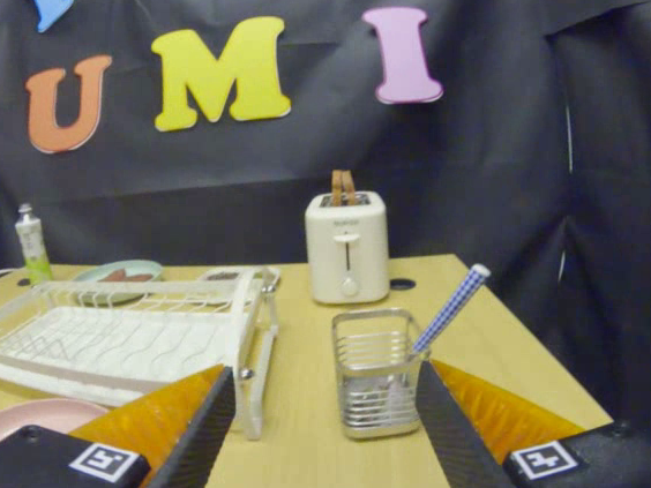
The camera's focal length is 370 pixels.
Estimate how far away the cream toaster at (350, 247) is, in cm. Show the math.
Actual size ≈ 12.0 cm
Edges: (307, 250), (387, 245)
Size in pixels = √((387 - 307)² + (250 - 245)²) = 80 px
Depth = focal length × actual size / size in pixels = 370 × 12.0 / 80 = 55.5 cm
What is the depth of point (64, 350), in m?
0.39
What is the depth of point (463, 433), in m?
0.09
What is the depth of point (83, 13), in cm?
73.8
